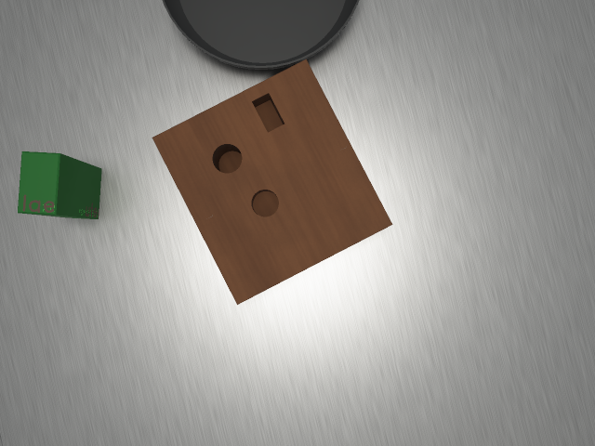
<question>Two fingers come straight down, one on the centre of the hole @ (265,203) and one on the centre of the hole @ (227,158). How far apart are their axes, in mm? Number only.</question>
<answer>38</answer>
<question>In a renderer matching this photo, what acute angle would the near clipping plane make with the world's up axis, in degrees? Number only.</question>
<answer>88</answer>
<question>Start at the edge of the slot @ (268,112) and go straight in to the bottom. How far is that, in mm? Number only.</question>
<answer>16</answer>
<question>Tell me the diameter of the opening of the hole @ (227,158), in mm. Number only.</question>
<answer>19</answer>
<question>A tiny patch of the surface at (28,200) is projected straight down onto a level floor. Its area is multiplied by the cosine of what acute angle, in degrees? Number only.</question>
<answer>0</answer>
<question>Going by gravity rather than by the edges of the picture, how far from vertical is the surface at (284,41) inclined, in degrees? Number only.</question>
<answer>90</answer>
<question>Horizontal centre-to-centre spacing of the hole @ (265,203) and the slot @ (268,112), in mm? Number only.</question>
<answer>60</answer>
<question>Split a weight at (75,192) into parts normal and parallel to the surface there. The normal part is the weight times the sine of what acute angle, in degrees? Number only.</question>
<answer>0</answer>
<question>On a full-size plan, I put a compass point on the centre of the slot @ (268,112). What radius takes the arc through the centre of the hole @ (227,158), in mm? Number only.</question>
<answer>41</answer>
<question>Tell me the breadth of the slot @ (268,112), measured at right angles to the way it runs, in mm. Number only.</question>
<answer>13</answer>
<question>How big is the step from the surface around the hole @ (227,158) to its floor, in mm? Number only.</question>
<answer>27</answer>
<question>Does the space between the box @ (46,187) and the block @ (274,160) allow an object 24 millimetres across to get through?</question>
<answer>yes</answer>
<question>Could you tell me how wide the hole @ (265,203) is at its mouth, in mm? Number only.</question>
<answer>18</answer>
